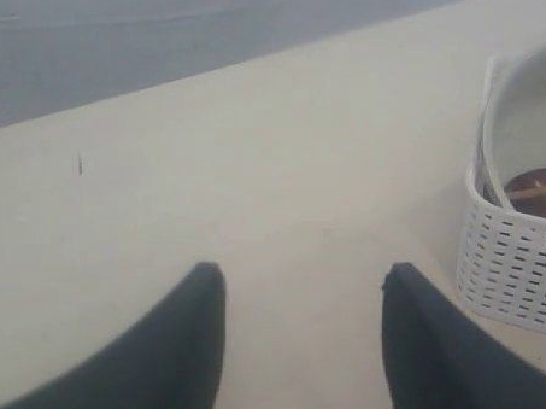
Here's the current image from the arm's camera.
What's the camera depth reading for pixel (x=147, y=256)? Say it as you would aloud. Forty centimetres
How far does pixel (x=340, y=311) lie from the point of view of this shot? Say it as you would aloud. Thirty-five centimetres
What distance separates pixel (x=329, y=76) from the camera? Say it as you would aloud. Fifty-four centimetres
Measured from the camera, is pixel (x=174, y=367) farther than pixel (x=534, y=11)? No
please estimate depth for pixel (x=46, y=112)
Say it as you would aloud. Fifty-nine centimetres
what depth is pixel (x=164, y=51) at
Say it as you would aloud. Sixty-one centimetres
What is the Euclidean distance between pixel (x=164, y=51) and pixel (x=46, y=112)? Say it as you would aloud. Thirteen centimetres
